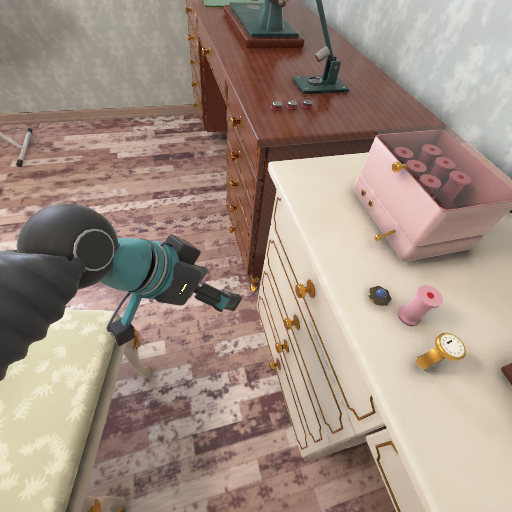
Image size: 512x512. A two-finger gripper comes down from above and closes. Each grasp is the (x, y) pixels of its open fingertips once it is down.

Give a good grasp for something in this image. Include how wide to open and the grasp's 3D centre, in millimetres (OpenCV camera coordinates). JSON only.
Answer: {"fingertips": [[402, 292], [435, 320]], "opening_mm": 55, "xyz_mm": [234, 72, 435]}

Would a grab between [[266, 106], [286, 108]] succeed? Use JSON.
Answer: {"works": true}

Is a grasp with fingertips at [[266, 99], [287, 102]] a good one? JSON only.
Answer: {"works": false, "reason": "misses"}

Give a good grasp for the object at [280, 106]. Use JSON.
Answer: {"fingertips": [[267, 106], [285, 108]]}

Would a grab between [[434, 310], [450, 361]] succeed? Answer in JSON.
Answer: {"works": false, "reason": "finger_hits_object"}

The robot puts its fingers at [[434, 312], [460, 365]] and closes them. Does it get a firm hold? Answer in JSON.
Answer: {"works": false, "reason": "slips"}

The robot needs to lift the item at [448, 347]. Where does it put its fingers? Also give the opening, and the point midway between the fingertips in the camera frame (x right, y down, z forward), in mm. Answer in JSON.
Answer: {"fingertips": [[427, 334], [442, 376]], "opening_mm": 55, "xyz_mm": [232, 128, 392]}

